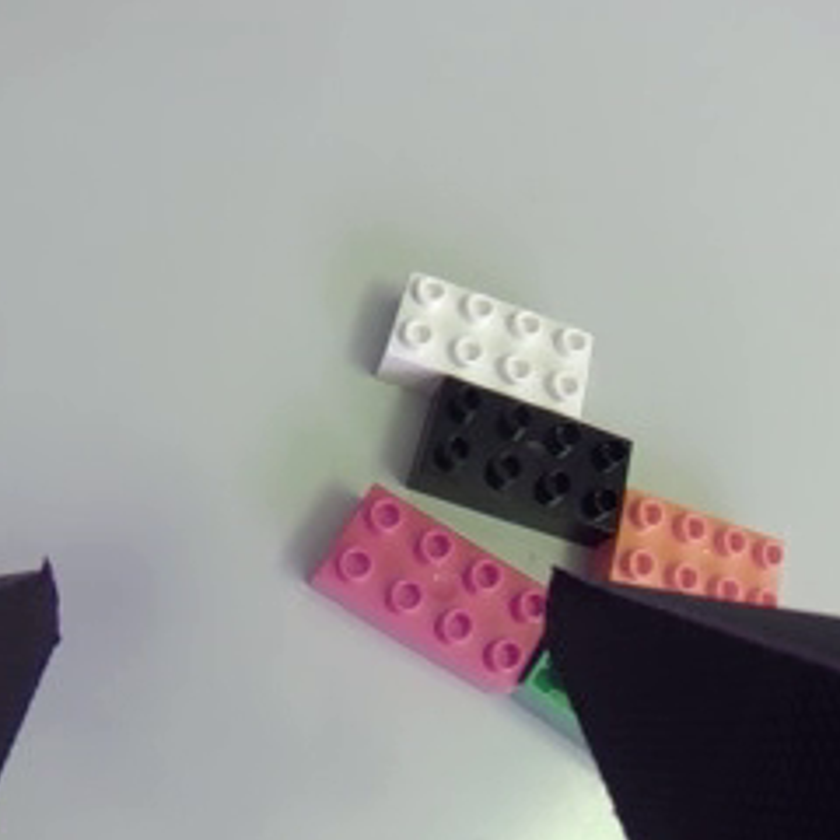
I'm curious how wide the long red brick at [428, 582] is.
(a) 72 mm
(b) 33 mm
(c) 15 mm
(d) 7 mm
b
